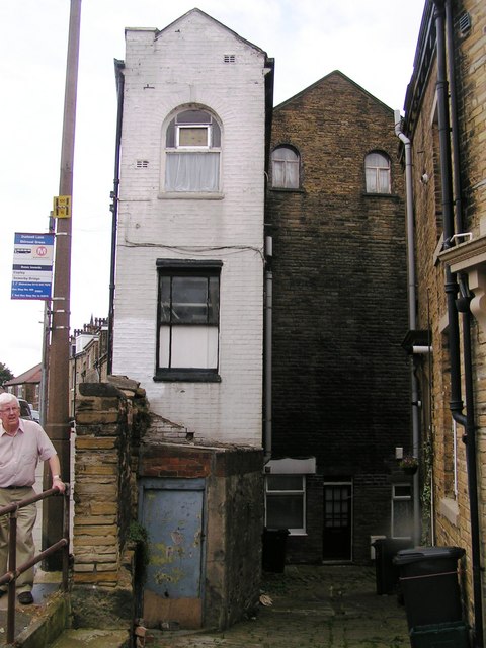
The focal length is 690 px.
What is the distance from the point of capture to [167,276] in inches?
446

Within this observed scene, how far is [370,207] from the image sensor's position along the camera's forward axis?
53.1 feet

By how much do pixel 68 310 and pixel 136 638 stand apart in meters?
3.50

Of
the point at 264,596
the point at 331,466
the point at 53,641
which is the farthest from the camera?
the point at 331,466

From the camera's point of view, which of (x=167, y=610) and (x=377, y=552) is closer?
(x=167, y=610)

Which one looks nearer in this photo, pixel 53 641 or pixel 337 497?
pixel 53 641

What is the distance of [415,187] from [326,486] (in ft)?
22.8

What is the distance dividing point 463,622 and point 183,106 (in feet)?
29.2

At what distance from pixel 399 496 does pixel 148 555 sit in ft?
27.1

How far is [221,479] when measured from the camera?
923 centimetres

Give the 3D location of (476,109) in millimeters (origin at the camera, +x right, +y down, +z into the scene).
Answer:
(2412, -2213, 7180)

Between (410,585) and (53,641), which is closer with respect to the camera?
(53,641)

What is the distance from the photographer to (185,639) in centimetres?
848

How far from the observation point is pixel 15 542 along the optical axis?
15.6 feet

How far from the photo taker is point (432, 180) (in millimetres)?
9539

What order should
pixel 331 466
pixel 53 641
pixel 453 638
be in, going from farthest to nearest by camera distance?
pixel 331 466
pixel 453 638
pixel 53 641

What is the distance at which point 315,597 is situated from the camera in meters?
12.0

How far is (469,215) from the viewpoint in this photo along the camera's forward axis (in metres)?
7.24

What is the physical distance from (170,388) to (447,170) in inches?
215

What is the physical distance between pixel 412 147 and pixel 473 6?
4.76m

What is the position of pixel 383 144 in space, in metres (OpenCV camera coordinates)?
(3.32, -4.26, 16.47)

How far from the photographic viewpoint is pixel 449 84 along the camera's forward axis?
25.0 ft

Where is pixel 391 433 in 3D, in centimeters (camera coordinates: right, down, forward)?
(332, 246, 1554)
